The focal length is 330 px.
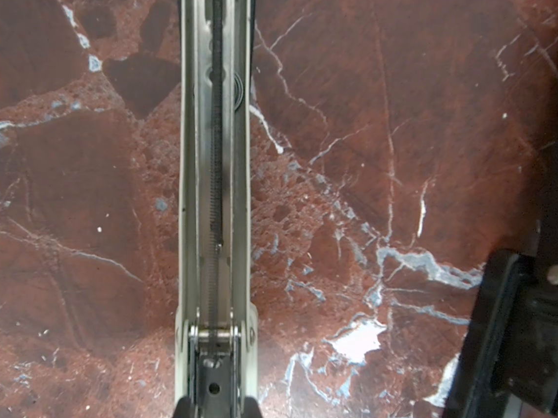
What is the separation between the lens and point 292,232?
0.136 metres

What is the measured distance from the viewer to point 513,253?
142mm

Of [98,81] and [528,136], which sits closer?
[98,81]

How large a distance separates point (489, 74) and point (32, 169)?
0.185 m

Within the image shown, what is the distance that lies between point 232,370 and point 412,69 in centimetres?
12.6

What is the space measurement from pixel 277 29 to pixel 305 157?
0.048 m

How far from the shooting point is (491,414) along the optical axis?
0.443 ft

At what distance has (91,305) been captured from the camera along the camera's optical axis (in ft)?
0.403

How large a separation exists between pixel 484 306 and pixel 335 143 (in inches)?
3.27

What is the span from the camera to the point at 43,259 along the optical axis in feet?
0.395

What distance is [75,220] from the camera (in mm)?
123

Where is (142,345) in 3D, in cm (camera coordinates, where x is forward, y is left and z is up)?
(12.6, 5.7, -5.3)

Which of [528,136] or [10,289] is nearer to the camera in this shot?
[10,289]

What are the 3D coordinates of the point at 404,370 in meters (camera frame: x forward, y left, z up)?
(0.142, -0.049, -0.062)

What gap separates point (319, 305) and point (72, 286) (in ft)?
0.332

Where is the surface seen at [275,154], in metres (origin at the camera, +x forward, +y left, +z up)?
(0.136, 0.003, 0.020)

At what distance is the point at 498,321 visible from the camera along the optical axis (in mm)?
140

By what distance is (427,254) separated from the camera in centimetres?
14.4

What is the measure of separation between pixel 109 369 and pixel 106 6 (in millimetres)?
138

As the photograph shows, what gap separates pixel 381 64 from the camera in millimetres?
143

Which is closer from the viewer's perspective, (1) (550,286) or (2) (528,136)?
(1) (550,286)
